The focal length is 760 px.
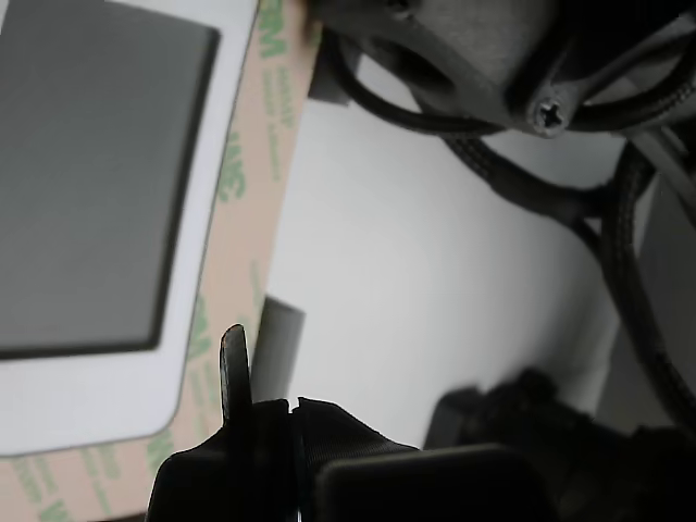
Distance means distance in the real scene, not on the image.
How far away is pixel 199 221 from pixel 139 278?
2.7cm

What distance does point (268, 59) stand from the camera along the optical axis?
0.769 ft

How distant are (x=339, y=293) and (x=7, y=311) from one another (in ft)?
0.73

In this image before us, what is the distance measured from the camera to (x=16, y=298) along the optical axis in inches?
7.25

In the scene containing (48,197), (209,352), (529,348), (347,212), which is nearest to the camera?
(48,197)

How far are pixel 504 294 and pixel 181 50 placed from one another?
0.37m

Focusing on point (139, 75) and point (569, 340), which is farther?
point (569, 340)

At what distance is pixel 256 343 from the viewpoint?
0.861 feet

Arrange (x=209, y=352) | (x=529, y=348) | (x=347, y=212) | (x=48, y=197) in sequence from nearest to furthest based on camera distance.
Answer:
(x=48, y=197), (x=209, y=352), (x=347, y=212), (x=529, y=348)

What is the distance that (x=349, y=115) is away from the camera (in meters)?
0.35

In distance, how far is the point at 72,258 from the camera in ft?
0.65

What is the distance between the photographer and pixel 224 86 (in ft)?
0.74

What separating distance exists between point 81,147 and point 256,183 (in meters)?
0.07

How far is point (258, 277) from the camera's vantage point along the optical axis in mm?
255

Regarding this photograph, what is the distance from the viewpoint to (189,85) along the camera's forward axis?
214 mm

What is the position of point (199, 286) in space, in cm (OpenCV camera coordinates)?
(-5.2, 0.3, 23.6)

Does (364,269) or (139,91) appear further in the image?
(364,269)

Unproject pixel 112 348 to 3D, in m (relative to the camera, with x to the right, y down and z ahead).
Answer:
(-0.075, 0.021, 0.215)

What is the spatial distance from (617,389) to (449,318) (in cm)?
42.6

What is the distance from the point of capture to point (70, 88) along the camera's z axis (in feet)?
0.60

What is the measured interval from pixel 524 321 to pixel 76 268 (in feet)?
1.43

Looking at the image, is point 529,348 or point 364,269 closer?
point 364,269

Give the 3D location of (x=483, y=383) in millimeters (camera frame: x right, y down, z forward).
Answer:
(92, 79, 556)
